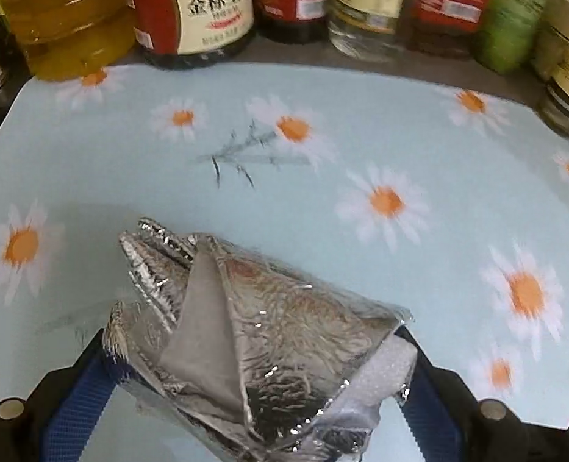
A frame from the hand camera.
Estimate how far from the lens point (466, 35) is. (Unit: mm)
Approx. 263mm

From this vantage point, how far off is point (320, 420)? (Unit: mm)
Approx. 76mm

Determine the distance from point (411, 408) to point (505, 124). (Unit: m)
Approx. 0.249m

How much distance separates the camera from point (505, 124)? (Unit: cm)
Approx. 25.1cm

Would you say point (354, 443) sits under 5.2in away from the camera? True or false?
True

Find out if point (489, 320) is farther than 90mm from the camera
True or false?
True

